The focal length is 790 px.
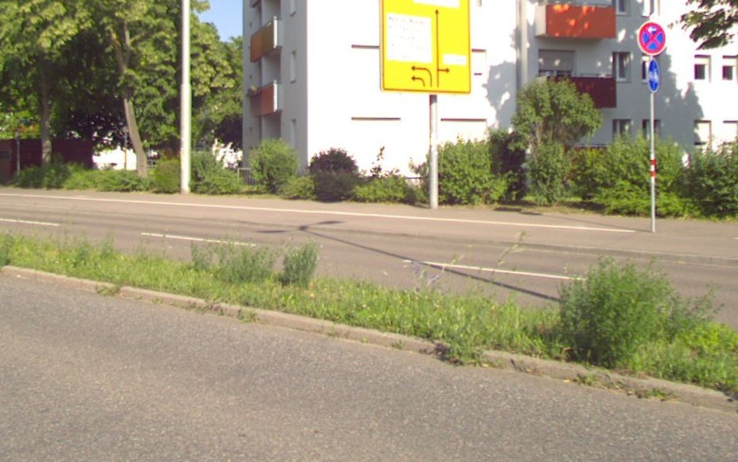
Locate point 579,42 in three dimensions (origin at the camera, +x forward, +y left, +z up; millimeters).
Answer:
(31424, -8318, 7246)

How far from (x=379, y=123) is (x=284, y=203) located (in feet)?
23.6

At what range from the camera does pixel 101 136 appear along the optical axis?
5334 centimetres

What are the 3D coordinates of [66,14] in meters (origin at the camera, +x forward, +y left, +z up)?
(25.21, 10.04, 6.94)

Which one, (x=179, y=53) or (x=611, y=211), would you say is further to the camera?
(x=179, y=53)

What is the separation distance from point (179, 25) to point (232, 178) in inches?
265

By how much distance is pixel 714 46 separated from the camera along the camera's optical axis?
19.6m

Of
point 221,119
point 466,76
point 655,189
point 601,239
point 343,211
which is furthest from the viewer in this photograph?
point 221,119

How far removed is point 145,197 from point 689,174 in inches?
731

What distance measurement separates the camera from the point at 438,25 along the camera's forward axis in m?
19.1

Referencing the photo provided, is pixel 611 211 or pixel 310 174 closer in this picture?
pixel 611 211

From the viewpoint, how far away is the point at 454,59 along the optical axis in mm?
19536

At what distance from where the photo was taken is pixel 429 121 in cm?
3030

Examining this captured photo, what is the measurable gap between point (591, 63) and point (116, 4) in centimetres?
1835

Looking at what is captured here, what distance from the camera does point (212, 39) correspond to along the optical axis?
28583 mm

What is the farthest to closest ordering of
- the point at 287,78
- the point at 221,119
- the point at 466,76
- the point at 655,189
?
the point at 221,119 → the point at 287,78 → the point at 466,76 → the point at 655,189

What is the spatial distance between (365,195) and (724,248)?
34.3 feet

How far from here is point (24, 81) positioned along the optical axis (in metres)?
32.6

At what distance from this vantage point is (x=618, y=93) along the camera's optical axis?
1263 inches

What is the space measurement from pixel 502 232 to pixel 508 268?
4355 millimetres

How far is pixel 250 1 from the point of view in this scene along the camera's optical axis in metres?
37.6

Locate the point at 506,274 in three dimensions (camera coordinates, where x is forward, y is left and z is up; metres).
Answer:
(10.73, -1.79, -0.53)

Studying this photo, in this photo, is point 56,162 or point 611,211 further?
point 56,162
